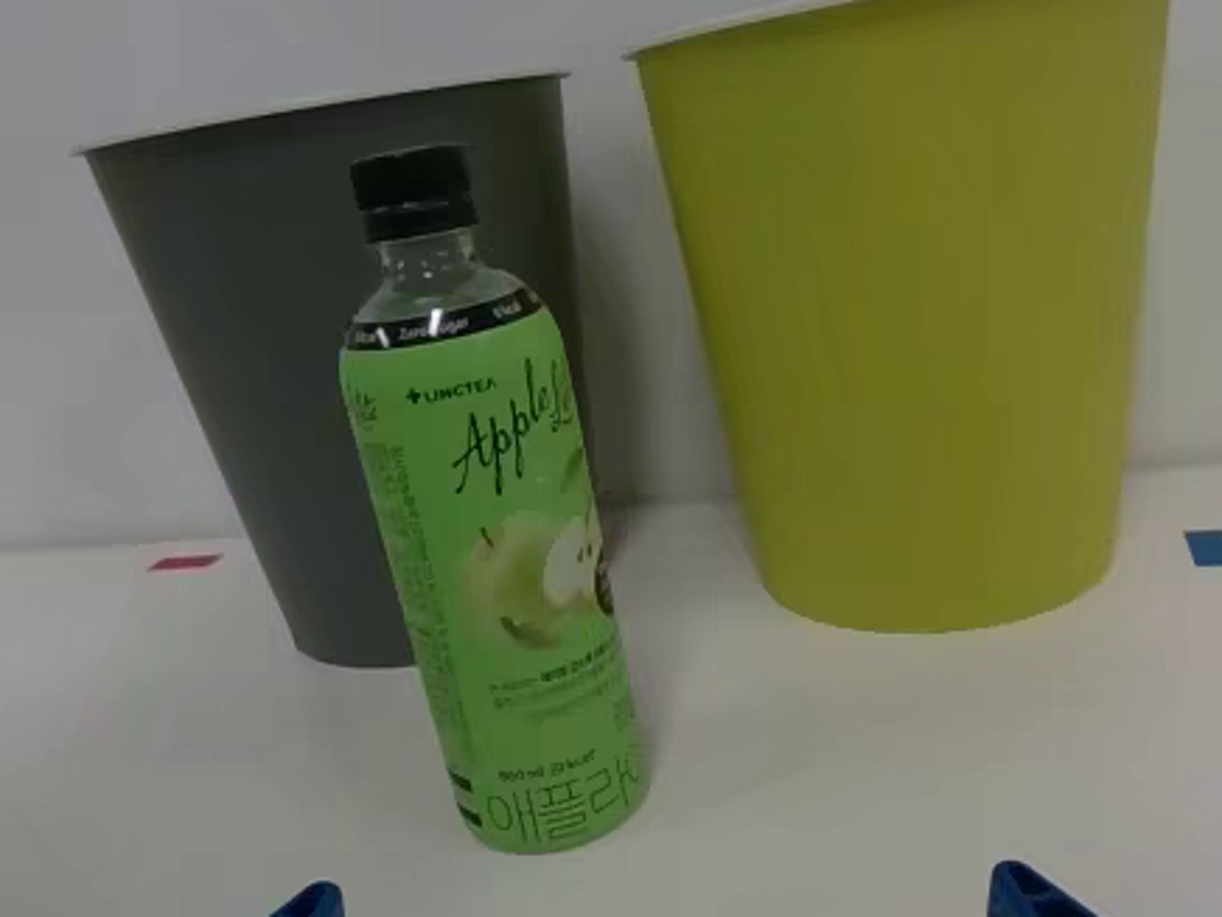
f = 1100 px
the green plastic bottle at (497, 528) size along longest axis (centimetres): 20.7
the green plastic bottle at (497, 528) width, estimated (centimetres): 6.2
Euclidean the light green bin at (912, 290)–the green plastic bottle at (497, 528) (centimetres): 17.5
farther from lens, the light green bin at (912, 290) or the green plastic bottle at (497, 528): light green bin
